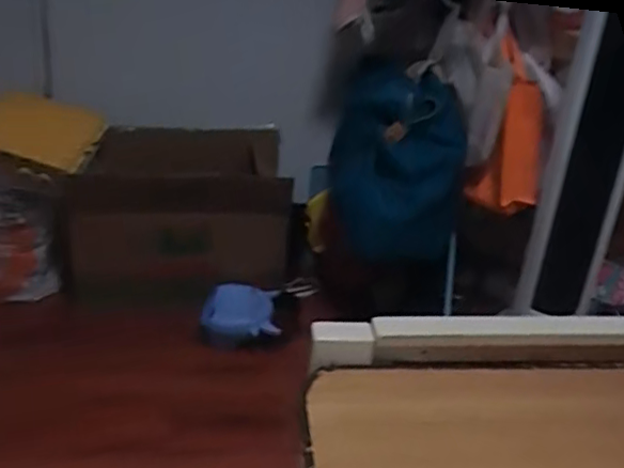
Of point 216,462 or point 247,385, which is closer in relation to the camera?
point 216,462

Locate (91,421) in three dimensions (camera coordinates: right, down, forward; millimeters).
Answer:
(-478, 406, 1398)

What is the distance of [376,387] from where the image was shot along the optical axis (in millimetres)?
1000

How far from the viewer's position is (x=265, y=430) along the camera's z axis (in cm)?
143.5

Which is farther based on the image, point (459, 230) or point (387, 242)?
point (459, 230)

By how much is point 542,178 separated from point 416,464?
85.0 cm

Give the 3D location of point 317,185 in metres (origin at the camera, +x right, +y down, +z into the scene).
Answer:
(0.018, -0.151, 2.009)

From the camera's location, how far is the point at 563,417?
1.025 m

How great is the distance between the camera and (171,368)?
165.6 centimetres

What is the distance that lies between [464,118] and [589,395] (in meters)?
0.719

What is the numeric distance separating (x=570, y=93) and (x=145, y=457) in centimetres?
119.6

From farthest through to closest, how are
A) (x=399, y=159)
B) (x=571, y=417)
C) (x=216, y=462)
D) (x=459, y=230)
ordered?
(x=459, y=230), (x=399, y=159), (x=216, y=462), (x=571, y=417)

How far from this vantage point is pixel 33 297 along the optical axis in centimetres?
182.5

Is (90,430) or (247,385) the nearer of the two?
(90,430)

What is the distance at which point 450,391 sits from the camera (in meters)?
1.007

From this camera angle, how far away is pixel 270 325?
167.4 cm

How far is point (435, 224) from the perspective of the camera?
162.3 cm

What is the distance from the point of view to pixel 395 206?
1.563 m

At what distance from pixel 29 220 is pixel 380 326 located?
1.103 meters

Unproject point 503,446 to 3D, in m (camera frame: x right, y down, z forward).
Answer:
(0.275, 0.304, 0.925)

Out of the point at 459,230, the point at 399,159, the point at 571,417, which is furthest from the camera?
the point at 459,230

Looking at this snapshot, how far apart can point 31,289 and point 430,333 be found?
1.259 metres

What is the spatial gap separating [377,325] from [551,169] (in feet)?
2.233
